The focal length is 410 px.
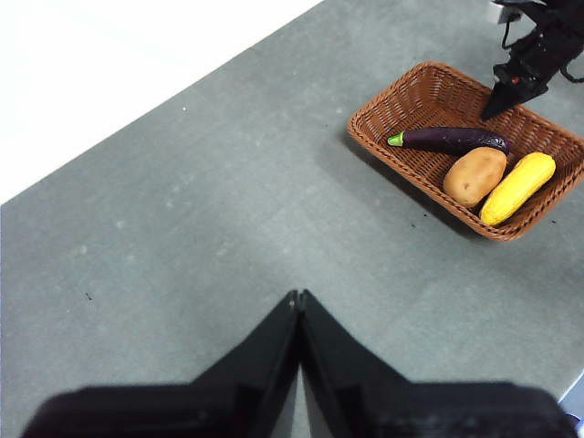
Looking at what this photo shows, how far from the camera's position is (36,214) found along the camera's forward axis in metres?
0.705

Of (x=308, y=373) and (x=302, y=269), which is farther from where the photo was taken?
(x=302, y=269)

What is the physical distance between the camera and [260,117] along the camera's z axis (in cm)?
75.8

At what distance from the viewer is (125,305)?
0.589m

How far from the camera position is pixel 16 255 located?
26.16 inches

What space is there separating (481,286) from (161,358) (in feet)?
1.387

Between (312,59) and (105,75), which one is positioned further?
(312,59)

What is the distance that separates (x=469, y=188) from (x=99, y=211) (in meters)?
0.571

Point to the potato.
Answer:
(474, 176)

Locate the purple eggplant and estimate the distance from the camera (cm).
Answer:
(452, 139), 59.3 cm

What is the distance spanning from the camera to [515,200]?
1.700 ft

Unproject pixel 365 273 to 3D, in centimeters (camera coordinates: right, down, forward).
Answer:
(9.0, 7.3, 56.2)

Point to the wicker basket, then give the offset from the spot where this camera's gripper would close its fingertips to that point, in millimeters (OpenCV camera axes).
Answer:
[370, 137], offset (112, -157, 518)

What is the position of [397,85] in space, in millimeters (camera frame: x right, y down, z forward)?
(152, -208, 641)

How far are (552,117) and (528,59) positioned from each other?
0.210 m

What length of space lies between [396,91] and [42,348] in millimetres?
631

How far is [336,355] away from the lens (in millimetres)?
88

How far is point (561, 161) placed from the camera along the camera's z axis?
553 millimetres

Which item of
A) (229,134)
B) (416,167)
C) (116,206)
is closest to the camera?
(416,167)

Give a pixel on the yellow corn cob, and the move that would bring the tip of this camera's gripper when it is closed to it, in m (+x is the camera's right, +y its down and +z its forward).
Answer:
(517,187), offset (0.275, -0.067, 0.390)

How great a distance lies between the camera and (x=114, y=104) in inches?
29.85
